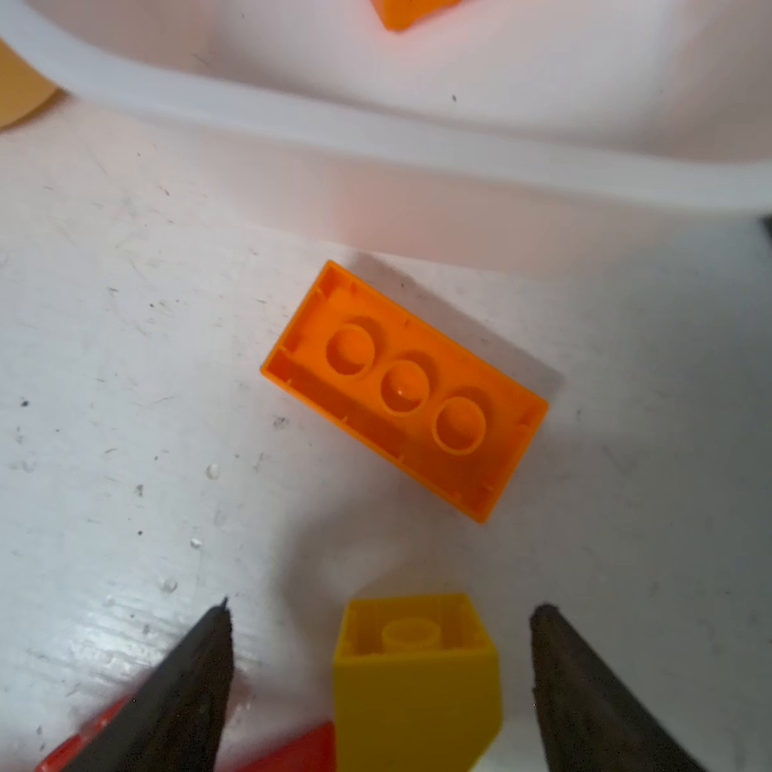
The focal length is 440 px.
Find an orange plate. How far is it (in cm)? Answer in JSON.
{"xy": [417, 397], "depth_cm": 11.0}
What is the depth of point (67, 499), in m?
0.116
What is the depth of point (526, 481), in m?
0.117
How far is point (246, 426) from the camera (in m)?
0.118
